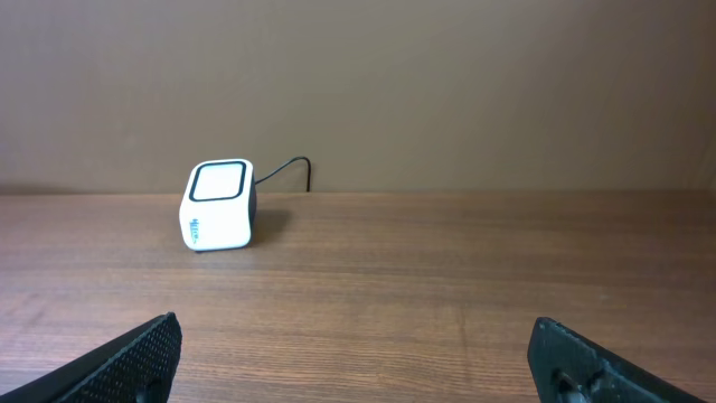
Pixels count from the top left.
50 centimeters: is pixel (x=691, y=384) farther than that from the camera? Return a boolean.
false

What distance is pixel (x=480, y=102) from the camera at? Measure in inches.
22.3 inches

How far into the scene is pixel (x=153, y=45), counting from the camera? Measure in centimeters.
56.9 centimeters

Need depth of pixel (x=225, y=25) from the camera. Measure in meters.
0.547 meters

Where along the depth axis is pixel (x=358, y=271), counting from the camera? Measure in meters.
0.431 meters

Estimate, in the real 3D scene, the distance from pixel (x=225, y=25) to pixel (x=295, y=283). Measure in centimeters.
40.5 centimeters

